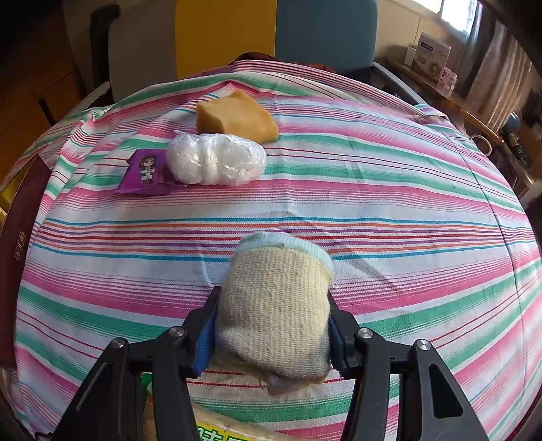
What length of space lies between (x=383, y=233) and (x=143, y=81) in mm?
992

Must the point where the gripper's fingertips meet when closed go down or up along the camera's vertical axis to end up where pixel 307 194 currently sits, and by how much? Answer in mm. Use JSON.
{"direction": "up", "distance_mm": 70}

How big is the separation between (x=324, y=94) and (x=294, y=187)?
214 millimetres

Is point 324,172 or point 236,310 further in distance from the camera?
point 324,172

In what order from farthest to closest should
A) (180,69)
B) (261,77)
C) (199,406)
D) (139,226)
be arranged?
(180,69)
(261,77)
(139,226)
(199,406)

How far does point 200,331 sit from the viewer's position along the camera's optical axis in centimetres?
7.6

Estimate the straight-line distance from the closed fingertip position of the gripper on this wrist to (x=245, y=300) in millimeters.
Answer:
47

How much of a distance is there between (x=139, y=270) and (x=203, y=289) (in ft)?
0.17

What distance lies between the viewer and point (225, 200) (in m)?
0.15

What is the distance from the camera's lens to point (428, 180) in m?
0.18

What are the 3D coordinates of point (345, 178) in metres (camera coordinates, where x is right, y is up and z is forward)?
(0.067, 0.052, 0.171)

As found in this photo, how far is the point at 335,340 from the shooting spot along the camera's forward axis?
0.08 metres

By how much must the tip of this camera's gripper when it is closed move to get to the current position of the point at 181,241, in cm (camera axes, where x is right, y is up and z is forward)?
(-6.3, 3.4, 0.7)

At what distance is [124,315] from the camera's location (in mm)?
107

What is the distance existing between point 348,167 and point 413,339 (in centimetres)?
15.6

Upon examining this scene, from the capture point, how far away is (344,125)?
214 millimetres

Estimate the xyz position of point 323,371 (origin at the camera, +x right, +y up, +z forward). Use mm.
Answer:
(23, -57, 72)

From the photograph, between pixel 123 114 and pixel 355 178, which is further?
pixel 123 114

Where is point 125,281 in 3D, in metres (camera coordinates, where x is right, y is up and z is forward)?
(-0.101, -0.031, 0.118)

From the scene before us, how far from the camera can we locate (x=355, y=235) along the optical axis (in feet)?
0.47

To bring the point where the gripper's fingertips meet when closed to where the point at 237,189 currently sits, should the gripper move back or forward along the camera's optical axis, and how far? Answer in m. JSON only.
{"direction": "forward", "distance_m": 0.030}

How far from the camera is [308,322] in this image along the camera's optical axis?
8.1 cm

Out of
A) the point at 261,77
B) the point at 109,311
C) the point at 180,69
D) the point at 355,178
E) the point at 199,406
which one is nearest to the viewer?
the point at 199,406

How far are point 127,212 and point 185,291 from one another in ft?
0.30

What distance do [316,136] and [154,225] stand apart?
6.94 inches

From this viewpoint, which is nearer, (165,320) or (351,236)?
(165,320)

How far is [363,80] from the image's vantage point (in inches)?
22.14
